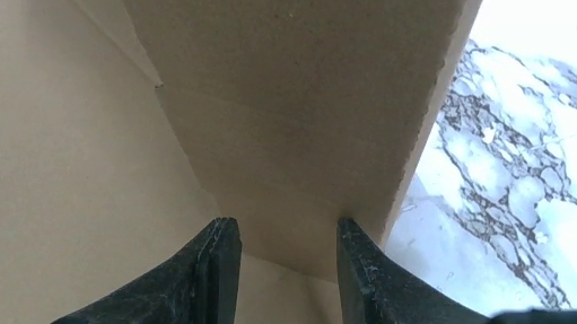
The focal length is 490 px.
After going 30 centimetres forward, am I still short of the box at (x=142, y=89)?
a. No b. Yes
a.

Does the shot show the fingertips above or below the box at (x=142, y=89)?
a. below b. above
a.

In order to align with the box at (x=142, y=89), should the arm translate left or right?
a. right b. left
b.

